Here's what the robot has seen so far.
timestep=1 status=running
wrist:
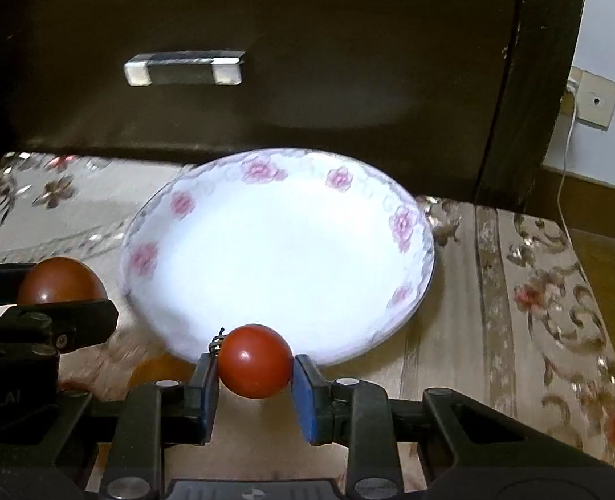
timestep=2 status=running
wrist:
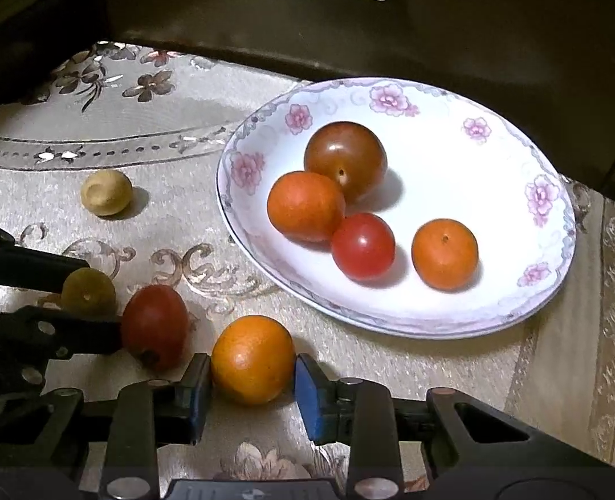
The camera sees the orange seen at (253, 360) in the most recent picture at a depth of 12.9 cm.
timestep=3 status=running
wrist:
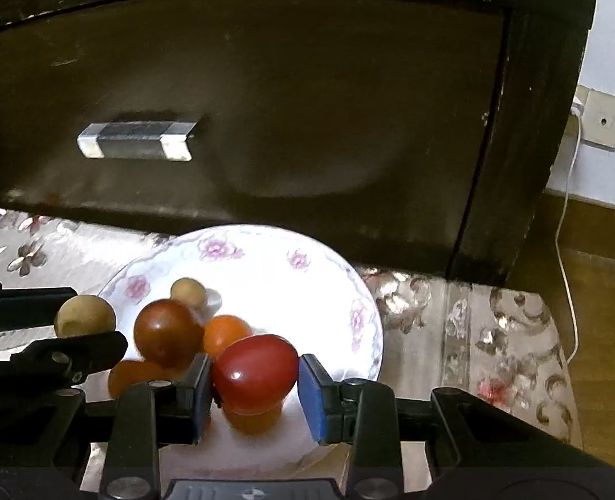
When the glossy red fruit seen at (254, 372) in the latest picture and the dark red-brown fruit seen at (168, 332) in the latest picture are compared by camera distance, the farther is the dark red-brown fruit.
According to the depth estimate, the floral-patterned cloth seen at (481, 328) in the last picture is 25.9 cm from the camera.
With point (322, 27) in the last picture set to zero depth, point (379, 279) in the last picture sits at 8.6 cm.
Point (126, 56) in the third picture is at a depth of 22.8 cm.
